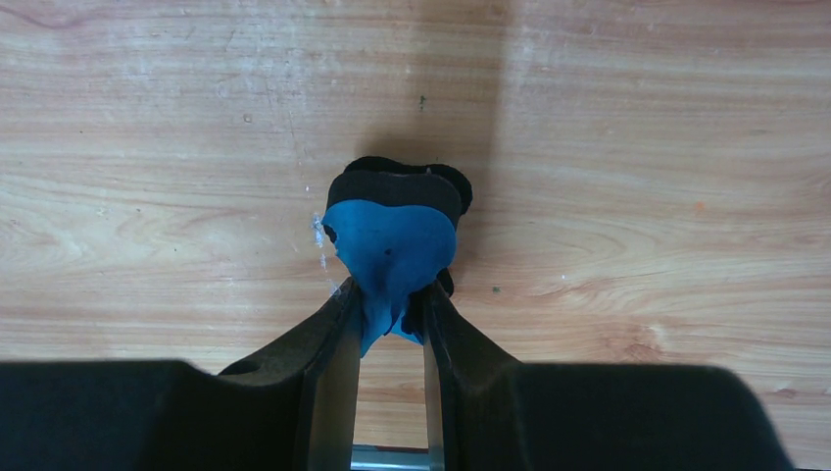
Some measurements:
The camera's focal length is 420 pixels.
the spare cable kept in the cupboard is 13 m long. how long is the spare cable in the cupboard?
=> the spare cable is 13 m long.
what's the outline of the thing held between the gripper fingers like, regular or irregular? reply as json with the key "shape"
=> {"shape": "irregular"}
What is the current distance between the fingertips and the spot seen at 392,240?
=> Around 40 millimeters.
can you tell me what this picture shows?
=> a dark two-fingered gripper is pinching a crumpled-looking blue and black object above a light wooden surface.
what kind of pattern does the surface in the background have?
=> streaky wood grain
